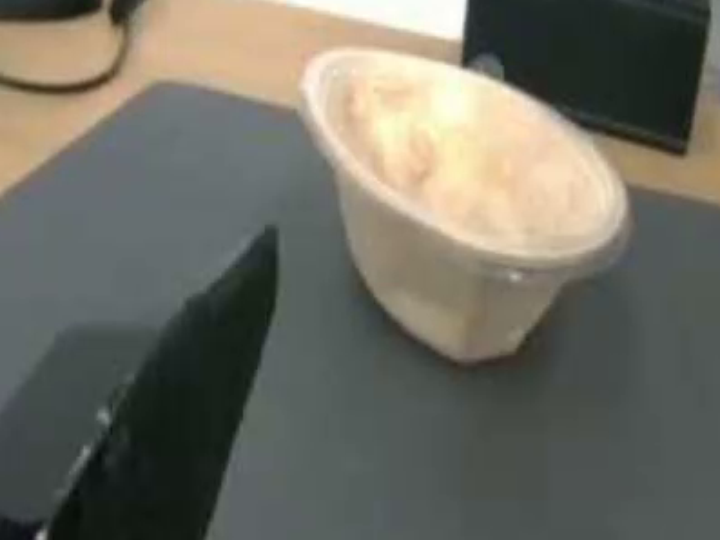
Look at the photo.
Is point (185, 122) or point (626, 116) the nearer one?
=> Point (185, 122) is closer to the camera.
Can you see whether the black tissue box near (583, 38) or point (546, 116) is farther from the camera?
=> My answer is the black tissue box near (583, 38).
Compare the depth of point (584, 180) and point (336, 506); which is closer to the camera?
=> The closer one is point (336, 506).
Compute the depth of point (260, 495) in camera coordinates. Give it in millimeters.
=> That's 337 mm.
